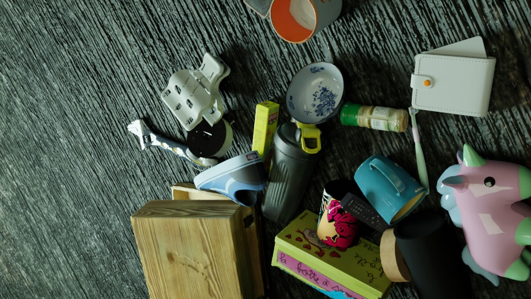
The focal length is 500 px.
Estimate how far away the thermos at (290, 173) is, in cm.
93.9
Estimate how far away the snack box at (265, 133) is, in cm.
97.8
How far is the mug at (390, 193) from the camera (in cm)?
83.2
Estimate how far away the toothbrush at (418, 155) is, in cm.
82.9
